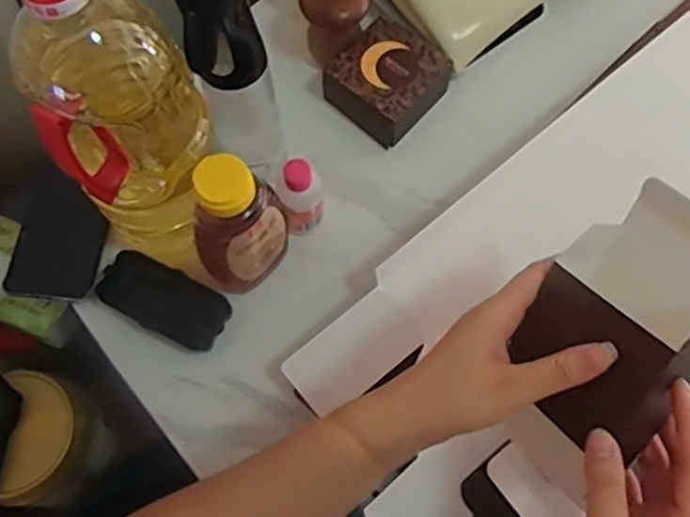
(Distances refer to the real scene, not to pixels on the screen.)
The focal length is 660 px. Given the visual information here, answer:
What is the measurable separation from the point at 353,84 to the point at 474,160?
0.14m

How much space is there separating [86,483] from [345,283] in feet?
1.14

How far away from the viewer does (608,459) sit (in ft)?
1.18

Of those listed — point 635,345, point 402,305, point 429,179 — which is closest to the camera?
point 635,345

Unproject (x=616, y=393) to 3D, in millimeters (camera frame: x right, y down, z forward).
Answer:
(145, 72, 356)

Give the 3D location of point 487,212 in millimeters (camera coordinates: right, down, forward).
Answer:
(118, -38, 550)

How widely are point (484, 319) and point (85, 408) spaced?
47.3 centimetres

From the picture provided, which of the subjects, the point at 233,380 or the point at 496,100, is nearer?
the point at 233,380

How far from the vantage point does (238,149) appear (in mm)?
585

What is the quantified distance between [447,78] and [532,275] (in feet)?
0.99

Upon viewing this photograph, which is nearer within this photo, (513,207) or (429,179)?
(513,207)

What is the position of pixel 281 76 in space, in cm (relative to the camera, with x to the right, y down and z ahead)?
(-6.1, -17.5, 63.8)

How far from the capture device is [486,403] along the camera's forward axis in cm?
37.3

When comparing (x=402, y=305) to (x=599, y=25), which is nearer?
(x=402, y=305)

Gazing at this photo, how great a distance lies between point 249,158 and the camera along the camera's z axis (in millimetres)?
594

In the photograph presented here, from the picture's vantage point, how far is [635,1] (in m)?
0.68

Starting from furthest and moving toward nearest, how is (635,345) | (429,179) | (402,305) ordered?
(429,179)
(402,305)
(635,345)

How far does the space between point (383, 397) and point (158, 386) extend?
240mm

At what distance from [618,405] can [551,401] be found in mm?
34

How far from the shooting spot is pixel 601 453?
362 mm

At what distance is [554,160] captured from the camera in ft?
1.86

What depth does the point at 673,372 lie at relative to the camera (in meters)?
0.35

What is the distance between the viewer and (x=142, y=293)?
1.855 ft
